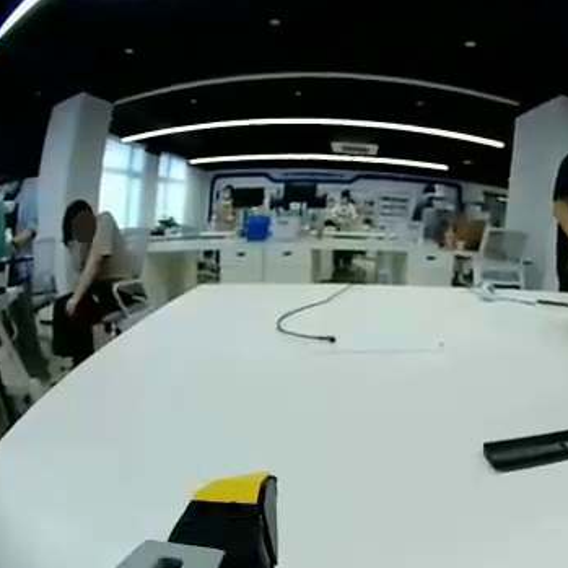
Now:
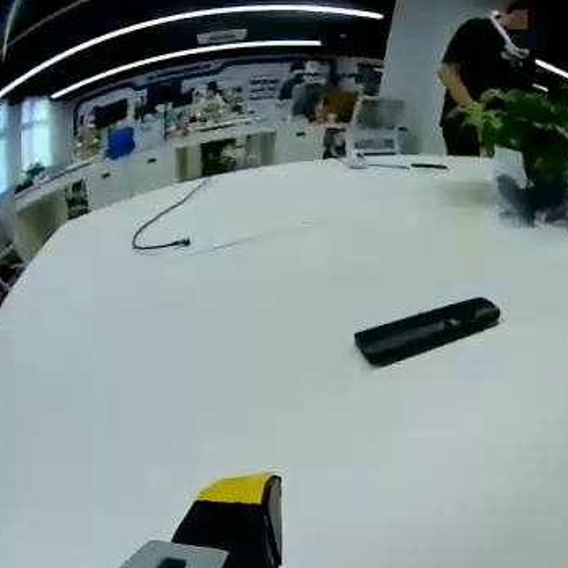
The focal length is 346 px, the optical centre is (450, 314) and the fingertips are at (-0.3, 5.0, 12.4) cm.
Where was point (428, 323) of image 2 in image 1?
[547, 442]
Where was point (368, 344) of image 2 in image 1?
[494, 453]
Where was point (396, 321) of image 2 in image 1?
[519, 438]
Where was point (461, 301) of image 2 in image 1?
out of view
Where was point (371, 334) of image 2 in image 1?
[498, 445]
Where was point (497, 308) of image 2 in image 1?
out of view
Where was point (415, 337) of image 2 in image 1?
[535, 453]
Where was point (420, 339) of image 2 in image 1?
[539, 455]
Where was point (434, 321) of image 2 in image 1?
[552, 442]
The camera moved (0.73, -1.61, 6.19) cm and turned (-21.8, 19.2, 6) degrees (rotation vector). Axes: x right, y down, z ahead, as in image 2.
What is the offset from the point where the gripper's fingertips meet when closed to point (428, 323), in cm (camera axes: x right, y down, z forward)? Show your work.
In image 1: (547, 442)
Lens distortion: too large to triangulate
Depth by eye ≈ 32.5 cm
Right of the camera = (x - centre x) * depth / focal length = (428 - 450) * 32.5 / 346 = -2.1 cm
Down from the camera = (y - centre y) * depth / focal length = (323 - 314) * 32.5 / 346 = 0.8 cm
Offset = (right, down, depth) - fingertips = (-2.1, 0.8, 32.5) - (-0.3, 5.0, 12.4) = (-1.8, -4.2, 20.1) cm
Would closing now pinch that exact spot? no
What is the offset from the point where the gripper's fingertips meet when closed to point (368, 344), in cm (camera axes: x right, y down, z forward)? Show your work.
In image 1: (494, 453)
Lens distortion: too large to triangulate
Depth by eye ≈ 28.8 cm
Right of the camera = (x - centre x) * depth / focal length = (368 - 450) * 28.8 / 346 = -6.8 cm
Down from the camera = (y - centre y) * depth / focal length = (344 - 314) * 28.8 / 346 = 2.5 cm
Offset = (right, down, depth) - fingertips = (-6.8, 2.5, 28.8) - (-0.3, 5.0, 12.4) = (-6.5, -2.5, 16.4) cm
Would closing now pinch that exact spot? no
